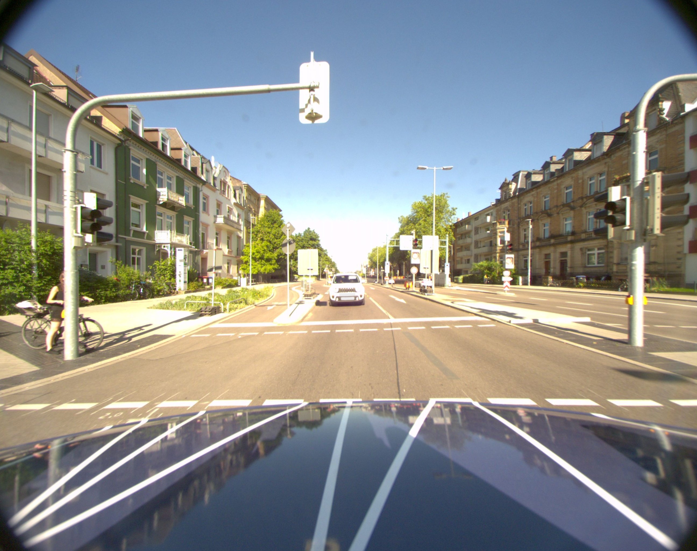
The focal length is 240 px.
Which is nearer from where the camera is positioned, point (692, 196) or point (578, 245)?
point (692, 196)

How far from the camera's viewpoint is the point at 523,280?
33.9 meters

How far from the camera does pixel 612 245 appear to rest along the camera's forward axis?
5032 millimetres

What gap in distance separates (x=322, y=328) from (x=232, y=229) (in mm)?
32095

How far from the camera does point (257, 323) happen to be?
8.89m

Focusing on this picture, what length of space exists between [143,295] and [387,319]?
48.2 ft

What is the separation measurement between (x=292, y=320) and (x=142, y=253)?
19470 millimetres

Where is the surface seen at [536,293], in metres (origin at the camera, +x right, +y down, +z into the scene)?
(18.04, 1.43, 23.65)

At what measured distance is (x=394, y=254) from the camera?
72.1m

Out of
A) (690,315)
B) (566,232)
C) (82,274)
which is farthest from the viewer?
(566,232)

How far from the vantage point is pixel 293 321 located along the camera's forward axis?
8.82 meters

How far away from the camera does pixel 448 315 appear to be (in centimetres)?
950

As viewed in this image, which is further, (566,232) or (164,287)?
(566,232)

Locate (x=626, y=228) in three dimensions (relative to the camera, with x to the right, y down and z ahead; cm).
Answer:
(530, -96, 468)

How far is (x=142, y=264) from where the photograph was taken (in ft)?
67.1

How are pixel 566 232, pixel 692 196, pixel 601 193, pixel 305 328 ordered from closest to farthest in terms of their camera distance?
1. pixel 305 328
2. pixel 692 196
3. pixel 601 193
4. pixel 566 232

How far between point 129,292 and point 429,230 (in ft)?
160

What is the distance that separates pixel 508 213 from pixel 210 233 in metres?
45.6

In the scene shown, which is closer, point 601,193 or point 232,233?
point 601,193

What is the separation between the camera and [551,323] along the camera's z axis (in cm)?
702

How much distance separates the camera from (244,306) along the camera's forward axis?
39.7 feet

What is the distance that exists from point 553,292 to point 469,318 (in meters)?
21.1

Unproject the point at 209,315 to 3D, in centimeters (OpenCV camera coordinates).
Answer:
(-536, 141, 930)
